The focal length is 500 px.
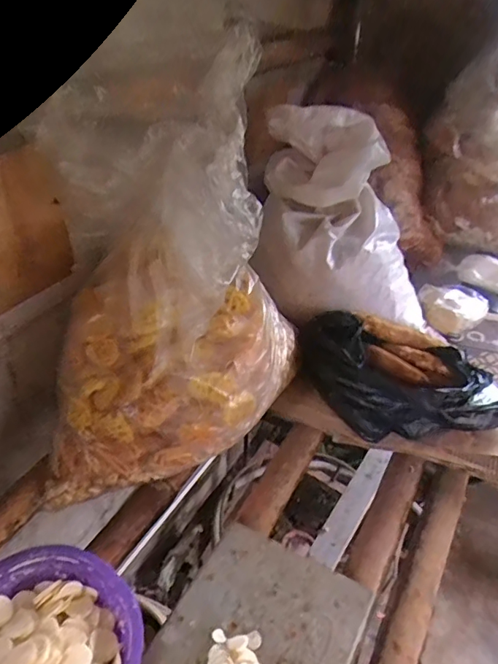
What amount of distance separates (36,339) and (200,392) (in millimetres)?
353

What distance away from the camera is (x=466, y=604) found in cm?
157.0

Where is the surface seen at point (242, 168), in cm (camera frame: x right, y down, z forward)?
(-0.9, -20.4, 62.4)

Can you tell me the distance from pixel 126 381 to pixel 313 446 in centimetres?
32.9

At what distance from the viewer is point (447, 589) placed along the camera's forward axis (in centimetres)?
160.4

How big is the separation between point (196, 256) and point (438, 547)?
0.511 m

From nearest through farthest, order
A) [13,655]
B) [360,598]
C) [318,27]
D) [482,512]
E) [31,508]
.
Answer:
[13,655]
[360,598]
[31,508]
[318,27]
[482,512]

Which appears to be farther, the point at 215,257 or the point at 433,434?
the point at 433,434

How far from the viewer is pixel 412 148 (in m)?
1.219

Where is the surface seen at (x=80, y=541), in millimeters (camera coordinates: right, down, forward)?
(-377, 468, 1118)

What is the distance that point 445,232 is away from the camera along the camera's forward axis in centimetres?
136.1

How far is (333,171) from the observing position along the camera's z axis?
37.87 inches

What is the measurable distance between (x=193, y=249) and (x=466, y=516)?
1526 millimetres

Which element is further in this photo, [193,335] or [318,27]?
[318,27]

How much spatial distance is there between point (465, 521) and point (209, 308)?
145.9 centimetres

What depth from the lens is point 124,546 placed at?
2.230ft

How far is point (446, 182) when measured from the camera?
123.5 centimetres

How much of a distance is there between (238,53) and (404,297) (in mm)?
591

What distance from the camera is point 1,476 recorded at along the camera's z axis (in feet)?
2.786

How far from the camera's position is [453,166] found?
1.188 metres

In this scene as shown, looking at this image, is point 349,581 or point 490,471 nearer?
point 349,581

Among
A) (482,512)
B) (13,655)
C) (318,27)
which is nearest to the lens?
(13,655)

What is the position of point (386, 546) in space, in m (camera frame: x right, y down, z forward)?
(0.186, 0.289, 0.673)
